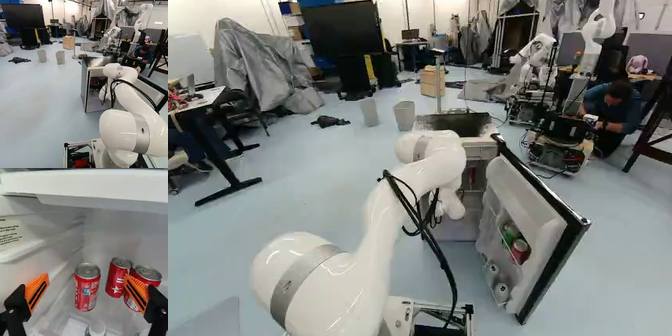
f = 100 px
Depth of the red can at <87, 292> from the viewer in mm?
189 mm

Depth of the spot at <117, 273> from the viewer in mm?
224 mm

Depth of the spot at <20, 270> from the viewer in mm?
139 mm

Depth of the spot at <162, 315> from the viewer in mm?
92 mm

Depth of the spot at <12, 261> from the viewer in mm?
126 mm

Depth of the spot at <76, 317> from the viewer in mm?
369 mm

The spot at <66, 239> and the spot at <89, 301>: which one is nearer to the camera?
The spot at <89, 301>

